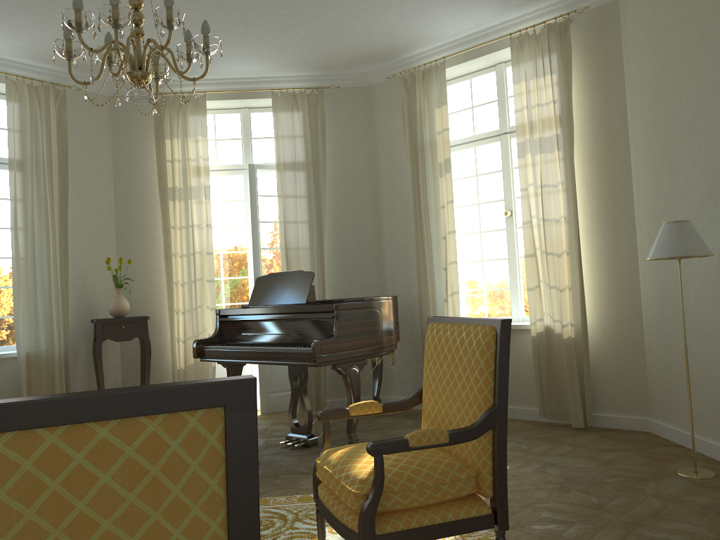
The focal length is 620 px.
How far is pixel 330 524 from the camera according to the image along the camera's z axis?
7.86 feet

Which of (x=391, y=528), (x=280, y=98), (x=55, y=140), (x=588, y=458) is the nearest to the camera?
(x=391, y=528)

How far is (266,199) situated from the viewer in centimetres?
683

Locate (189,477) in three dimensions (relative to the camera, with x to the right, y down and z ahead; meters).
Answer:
(-0.27, 0.33, 0.98)

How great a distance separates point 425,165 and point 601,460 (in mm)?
3202

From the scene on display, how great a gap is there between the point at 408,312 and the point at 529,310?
1470mm

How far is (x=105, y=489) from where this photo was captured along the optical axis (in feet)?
3.06

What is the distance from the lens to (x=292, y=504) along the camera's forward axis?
3648 millimetres

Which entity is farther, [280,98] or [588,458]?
[280,98]

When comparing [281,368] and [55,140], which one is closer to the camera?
[55,140]

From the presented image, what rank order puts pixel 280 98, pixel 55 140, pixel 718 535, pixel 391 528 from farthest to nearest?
pixel 280 98
pixel 55 140
pixel 718 535
pixel 391 528

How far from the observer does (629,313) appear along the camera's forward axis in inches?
198

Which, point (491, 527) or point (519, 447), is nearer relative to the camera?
point (491, 527)

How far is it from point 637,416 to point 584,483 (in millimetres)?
1526

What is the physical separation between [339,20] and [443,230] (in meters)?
2.10

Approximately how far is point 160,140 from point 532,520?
5.19m

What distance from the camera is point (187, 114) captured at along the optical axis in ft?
21.5

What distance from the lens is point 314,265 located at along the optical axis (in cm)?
656

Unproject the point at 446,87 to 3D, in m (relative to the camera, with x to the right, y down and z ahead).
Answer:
(0.91, -1.92, 6.55)

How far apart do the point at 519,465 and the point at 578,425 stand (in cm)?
116

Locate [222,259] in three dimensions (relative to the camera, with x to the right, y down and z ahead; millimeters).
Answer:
(-1543, -114, 6999)

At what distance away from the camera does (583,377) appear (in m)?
5.14

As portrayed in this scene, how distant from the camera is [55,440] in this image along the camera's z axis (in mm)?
903
